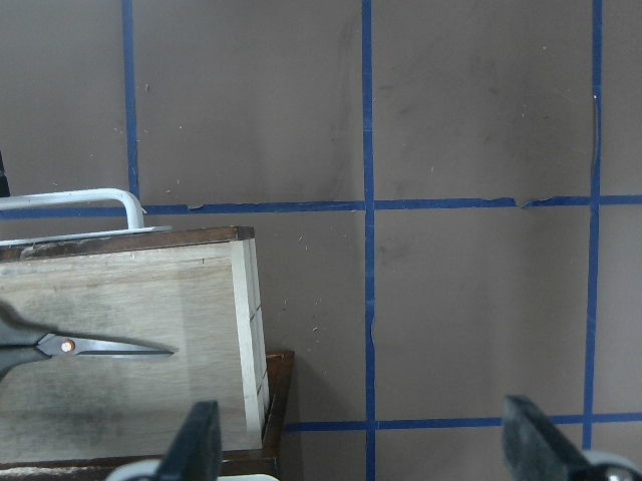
From where this photo was taken, how far away is pixel <442, 392>?

roughly 50.0 centimeters

Could you estimate how far pixel <314, 243> is from the camera?

roughly 48.6 centimeters

What is the distance between the camera and pixel <621, 221>?

roughly 48.9 centimeters

Say the depth of pixel <143, 461>.

roughly 36.1 centimeters

Is pixel <149, 140> further back in the scene than pixel <7, 247>?

yep

Please compute the straight-line distance between pixel <621, 221> and pixel <7, 247>.

roughly 55.5 centimeters

